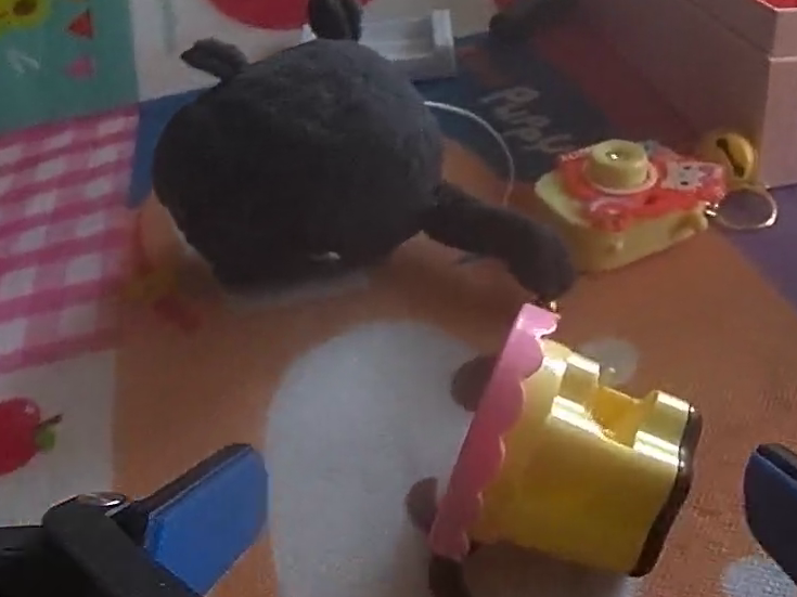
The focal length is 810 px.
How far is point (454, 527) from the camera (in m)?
0.15
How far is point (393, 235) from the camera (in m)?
0.25
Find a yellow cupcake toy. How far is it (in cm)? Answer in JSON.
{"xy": [570, 457], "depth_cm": 14.4}
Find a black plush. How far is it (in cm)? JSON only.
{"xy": [299, 176], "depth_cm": 22.2}
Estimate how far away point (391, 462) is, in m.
0.20
